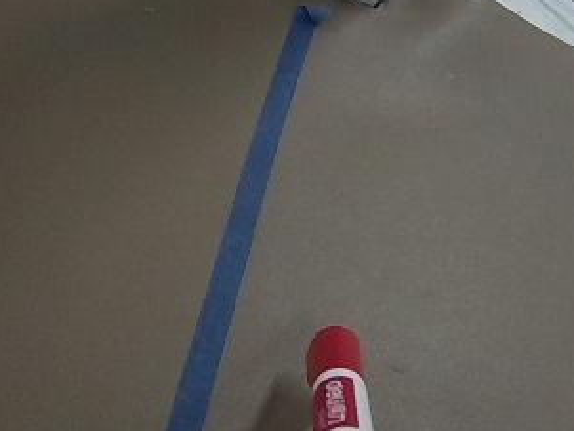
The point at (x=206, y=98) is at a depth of 13.1 in.
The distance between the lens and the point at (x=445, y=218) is 13.1 in.
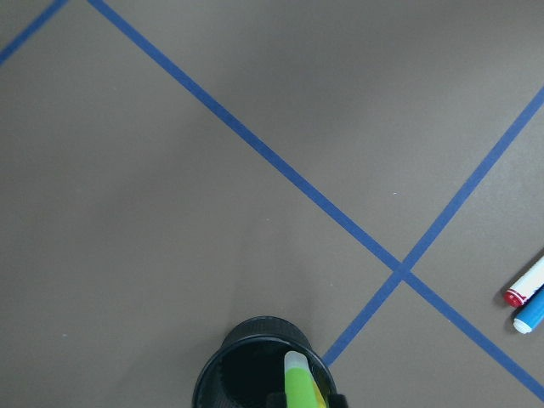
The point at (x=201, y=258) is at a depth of 13.5 in.
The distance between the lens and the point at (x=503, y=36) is 14.7 in.
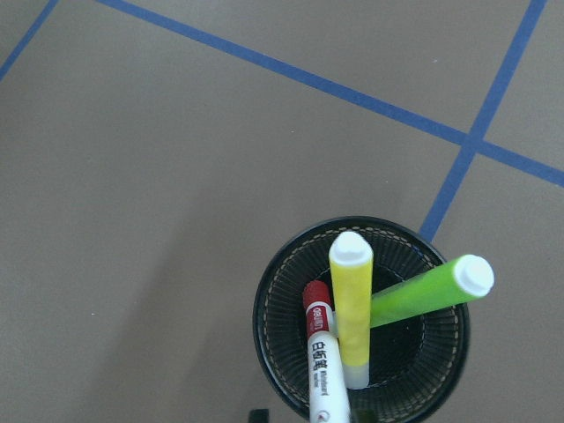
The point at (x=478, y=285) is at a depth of 5.6 in.
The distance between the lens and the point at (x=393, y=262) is 8.6 in.
